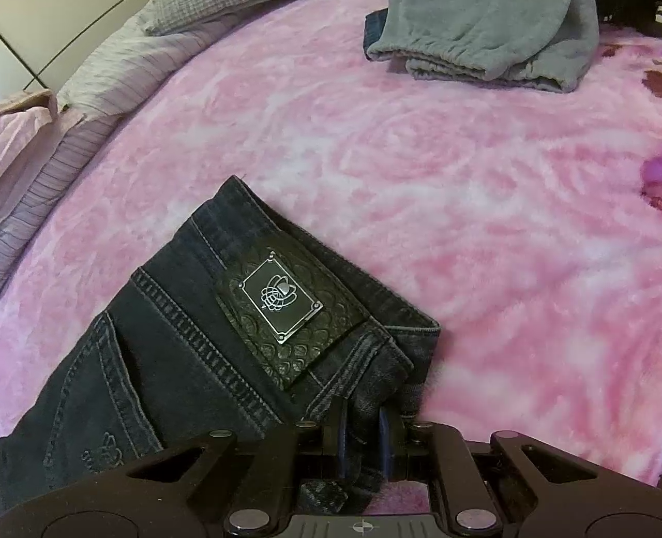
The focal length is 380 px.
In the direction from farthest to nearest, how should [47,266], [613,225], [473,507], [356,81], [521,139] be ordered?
1. [47,266]
2. [356,81]
3. [521,139]
4. [613,225]
5. [473,507]

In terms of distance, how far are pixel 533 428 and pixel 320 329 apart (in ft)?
0.347

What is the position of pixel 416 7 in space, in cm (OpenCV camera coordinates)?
(8.0, -27.5, 32.6)

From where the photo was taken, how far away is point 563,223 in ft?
0.584

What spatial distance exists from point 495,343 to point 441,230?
73 mm

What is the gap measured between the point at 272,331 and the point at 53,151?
0.641m

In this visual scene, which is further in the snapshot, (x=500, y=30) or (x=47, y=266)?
(x=47, y=266)

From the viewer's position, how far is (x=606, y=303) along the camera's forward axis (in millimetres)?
148

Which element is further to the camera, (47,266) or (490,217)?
(47,266)

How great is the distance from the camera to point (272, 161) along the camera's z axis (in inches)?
12.91

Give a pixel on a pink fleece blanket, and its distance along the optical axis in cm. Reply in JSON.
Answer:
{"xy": [493, 205], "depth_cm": 20.3}

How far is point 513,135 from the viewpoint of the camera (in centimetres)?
22.3

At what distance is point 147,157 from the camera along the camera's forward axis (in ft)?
1.580

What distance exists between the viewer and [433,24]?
0.308 meters

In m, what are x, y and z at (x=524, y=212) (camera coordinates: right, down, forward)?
(0.105, -0.033, 0.191)

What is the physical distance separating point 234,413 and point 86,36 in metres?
2.032

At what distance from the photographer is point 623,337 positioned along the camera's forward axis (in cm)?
13.8

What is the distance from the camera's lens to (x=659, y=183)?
16.0cm
